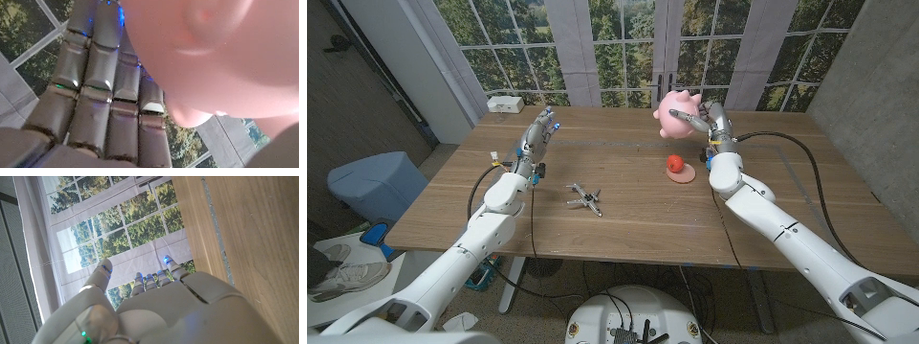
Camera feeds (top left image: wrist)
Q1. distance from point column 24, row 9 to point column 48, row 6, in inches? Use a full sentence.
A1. distance from point column 24, row 9 to point column 48, row 6 is roughly 1.6 inches

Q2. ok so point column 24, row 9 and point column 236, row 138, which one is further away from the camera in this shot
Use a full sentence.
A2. Of point column 24, row 9 and point column 236, row 138, the one farther from the camera is point column 236, row 138.

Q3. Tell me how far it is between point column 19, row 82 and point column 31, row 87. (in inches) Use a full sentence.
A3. As the crow flies, point column 19, row 82 to point column 31, row 87 is 1.0 inches.

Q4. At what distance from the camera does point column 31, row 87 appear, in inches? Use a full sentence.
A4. The depth of point column 31, row 87 is 18.7 inches.

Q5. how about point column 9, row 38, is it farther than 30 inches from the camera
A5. No

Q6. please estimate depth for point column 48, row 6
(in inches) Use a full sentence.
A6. From the viewpoint of this photo, point column 48, row 6 is 18.0 inches away.

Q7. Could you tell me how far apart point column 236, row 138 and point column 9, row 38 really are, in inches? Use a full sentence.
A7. The distance separating point column 236, row 138 and point column 9, row 38 is roughly 20.4 inches.

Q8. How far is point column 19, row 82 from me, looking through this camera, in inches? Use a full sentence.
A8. Point column 19, row 82 appears at a camera distance of 18.5 inches.

